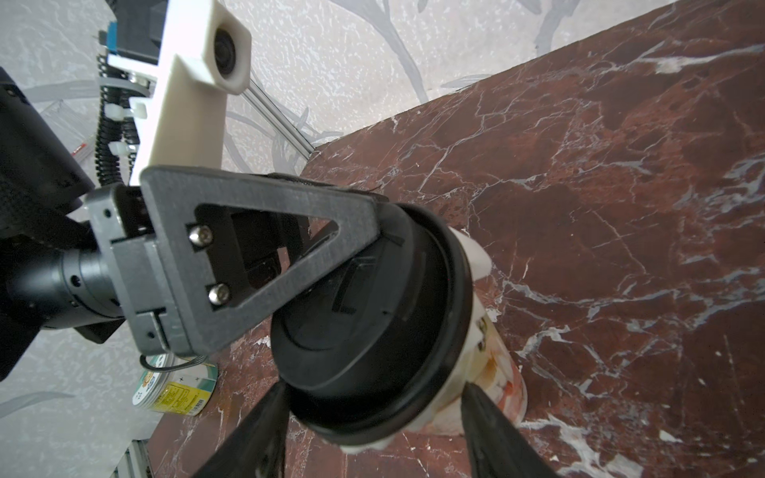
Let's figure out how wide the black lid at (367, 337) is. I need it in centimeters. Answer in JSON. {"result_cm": 5.5}
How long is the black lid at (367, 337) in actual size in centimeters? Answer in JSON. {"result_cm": 7.9}
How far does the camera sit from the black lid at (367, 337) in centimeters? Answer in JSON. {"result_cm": 8.2}
